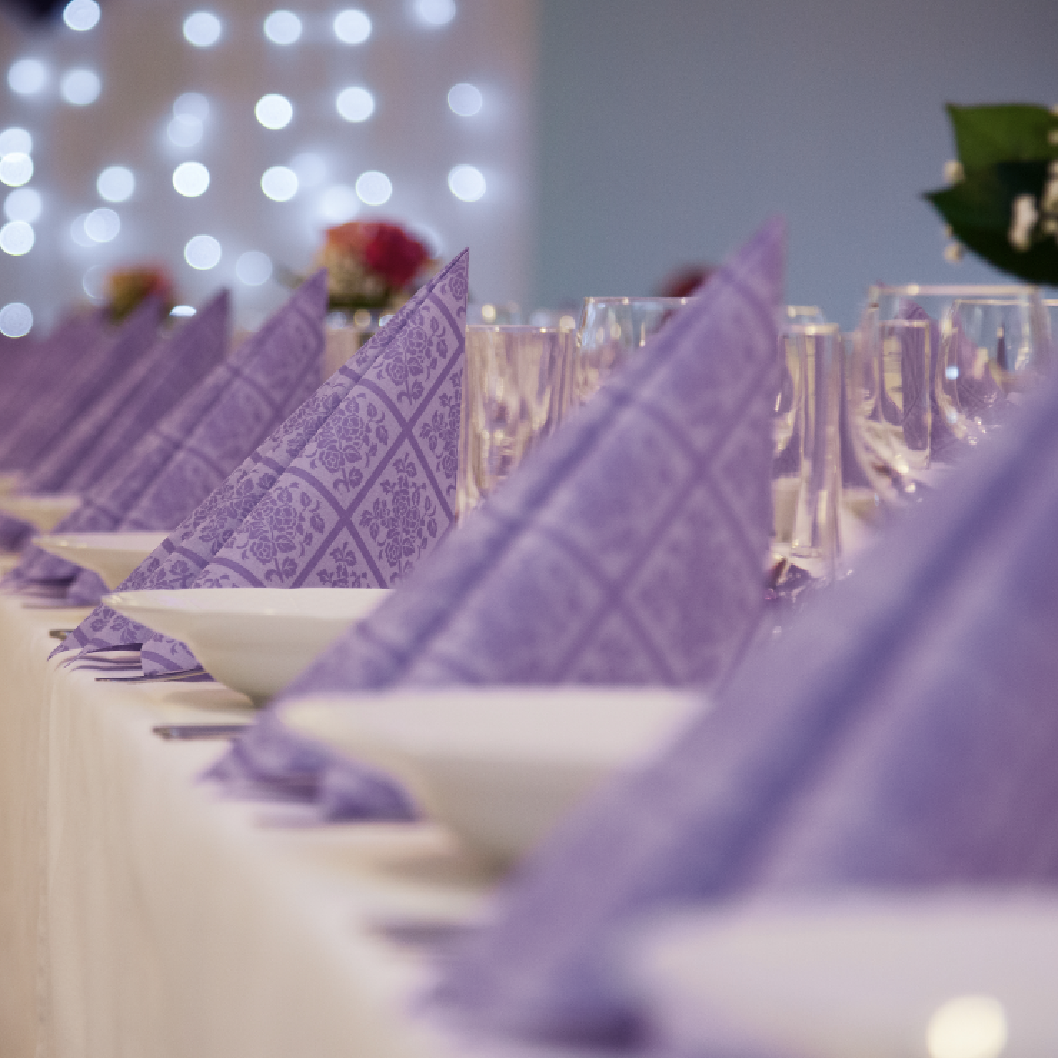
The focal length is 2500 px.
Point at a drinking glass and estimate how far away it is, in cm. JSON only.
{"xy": [807, 448], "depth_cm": 128.6}
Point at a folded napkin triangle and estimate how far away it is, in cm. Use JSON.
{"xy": [588, 542], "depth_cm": 97.9}
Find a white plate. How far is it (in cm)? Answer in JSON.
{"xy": [498, 749], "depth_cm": 88.7}
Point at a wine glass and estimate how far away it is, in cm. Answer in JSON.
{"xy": [615, 336], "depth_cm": 133.5}
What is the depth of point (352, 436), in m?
1.273
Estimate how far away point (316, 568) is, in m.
1.272
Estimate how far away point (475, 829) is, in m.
0.912
